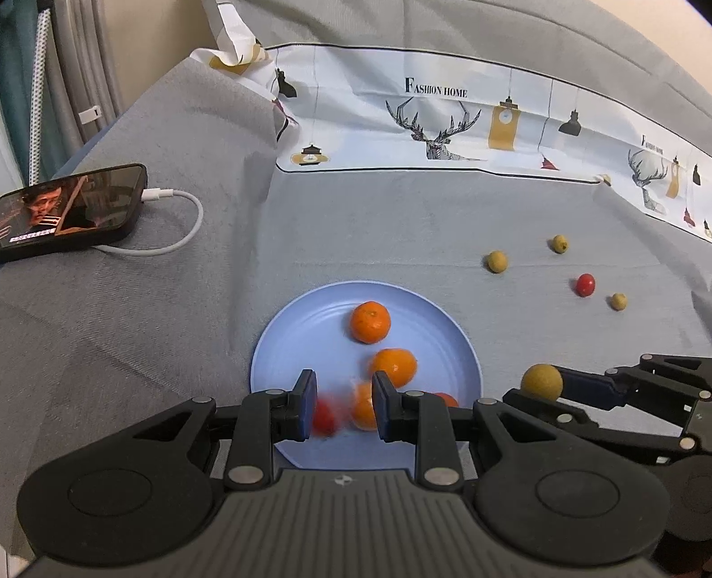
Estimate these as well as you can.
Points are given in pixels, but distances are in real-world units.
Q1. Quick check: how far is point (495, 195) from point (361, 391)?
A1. approx. 16.3 in

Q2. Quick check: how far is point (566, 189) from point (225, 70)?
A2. approx. 24.5 in

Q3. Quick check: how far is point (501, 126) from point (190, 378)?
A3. approx. 26.9 in

